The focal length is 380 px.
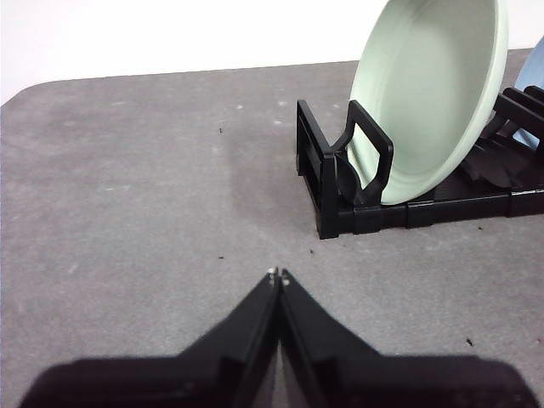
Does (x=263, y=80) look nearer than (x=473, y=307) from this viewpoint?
No

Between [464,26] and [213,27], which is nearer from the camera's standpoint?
[464,26]

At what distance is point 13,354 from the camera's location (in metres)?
0.242

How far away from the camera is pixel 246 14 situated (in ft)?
2.270

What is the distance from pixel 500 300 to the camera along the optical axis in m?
0.265

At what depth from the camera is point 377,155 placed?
0.377 metres

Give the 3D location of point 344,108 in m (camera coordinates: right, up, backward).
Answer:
(0.096, 0.139, -0.558)

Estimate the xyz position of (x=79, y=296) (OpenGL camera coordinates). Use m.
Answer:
(-0.143, -0.066, -0.280)

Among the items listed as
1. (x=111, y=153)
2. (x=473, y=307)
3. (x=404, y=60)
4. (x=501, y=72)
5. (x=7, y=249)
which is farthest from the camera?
(x=111, y=153)

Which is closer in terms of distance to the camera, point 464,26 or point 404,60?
point 464,26

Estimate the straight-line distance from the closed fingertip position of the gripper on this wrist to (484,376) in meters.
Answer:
0.075

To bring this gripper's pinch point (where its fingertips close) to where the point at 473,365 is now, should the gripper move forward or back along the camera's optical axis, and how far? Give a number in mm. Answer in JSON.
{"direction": "back", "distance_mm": 68}

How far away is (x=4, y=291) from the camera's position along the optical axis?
0.286 m

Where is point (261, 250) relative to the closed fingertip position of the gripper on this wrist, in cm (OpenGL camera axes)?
(-1.5, -0.8, -19.2)

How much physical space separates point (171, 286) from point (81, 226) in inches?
4.77

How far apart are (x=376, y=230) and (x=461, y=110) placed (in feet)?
0.374

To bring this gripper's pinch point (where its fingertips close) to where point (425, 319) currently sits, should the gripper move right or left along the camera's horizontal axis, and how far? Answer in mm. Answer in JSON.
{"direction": "right", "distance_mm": 96}

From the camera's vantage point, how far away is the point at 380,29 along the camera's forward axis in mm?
381

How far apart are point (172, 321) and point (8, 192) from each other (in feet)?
0.857

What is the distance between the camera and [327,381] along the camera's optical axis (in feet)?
0.204

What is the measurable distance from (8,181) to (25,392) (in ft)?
0.890

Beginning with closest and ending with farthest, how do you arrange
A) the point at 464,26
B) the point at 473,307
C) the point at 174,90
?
1. the point at 473,307
2. the point at 464,26
3. the point at 174,90

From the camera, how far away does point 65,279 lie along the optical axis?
29.4 cm

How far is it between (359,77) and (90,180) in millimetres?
304

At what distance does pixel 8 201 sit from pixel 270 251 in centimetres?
27.2

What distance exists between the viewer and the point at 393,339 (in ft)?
0.800

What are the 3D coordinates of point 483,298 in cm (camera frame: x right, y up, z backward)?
(14.1, -6.5, -26.7)
